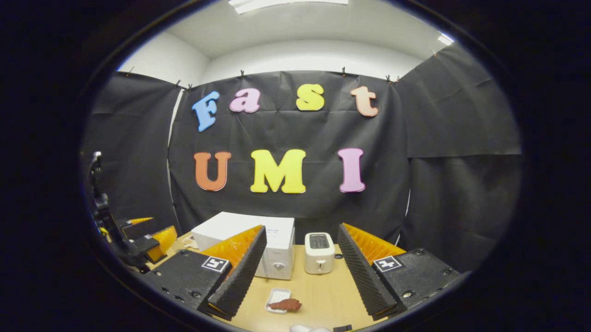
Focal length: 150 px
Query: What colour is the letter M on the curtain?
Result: Yellow
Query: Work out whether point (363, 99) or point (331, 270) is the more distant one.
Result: Point (363, 99) is farther.
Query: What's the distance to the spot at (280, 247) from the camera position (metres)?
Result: 0.443 m, roughly.
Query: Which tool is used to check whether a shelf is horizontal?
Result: A spirit level
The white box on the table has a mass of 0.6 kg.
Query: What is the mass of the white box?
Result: 0.6 kg
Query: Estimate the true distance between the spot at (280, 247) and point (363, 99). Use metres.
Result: ~1.111 m
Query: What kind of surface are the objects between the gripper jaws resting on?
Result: They are on a light wooden-looking tabletop.
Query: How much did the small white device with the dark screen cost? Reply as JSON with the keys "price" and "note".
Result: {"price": null, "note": "The photo doesn't show what the device cost."}
